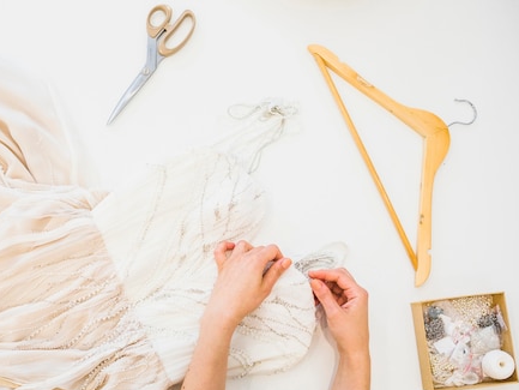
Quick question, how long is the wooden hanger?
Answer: About 43.2 cm
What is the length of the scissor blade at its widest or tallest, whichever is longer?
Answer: About 11.9 cm
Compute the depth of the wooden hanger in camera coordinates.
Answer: About 91.3 cm
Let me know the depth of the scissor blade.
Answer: About 91.5 cm
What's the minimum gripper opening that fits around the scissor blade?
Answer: About 1.7 cm
